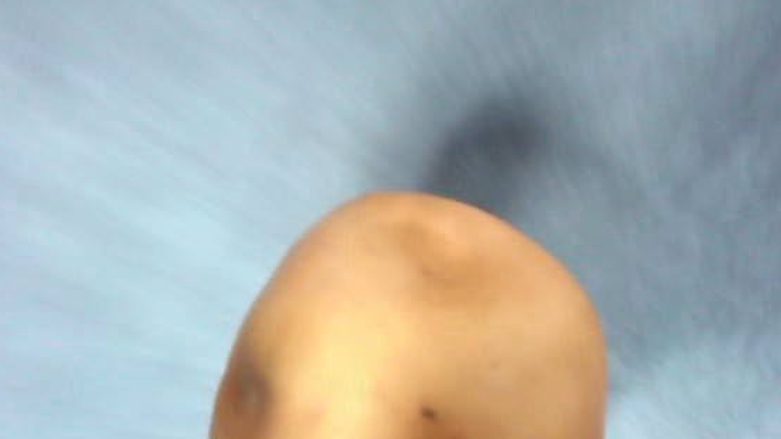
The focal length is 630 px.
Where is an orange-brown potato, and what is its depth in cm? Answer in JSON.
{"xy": [407, 438], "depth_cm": 7.2}
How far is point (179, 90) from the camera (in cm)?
15.3
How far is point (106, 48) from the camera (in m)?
0.151
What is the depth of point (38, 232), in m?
0.168
